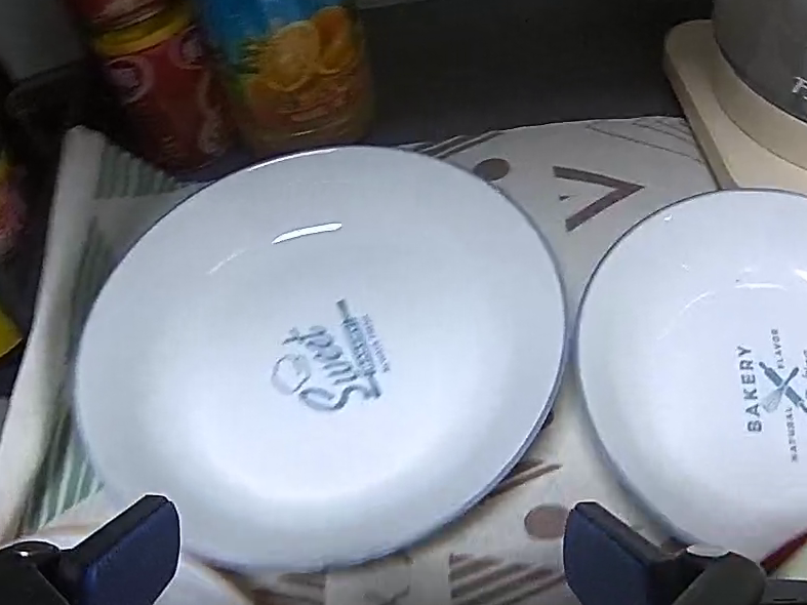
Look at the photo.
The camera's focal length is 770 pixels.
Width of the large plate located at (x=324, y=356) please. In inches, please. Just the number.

7.6

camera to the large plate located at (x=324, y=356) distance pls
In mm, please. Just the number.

325

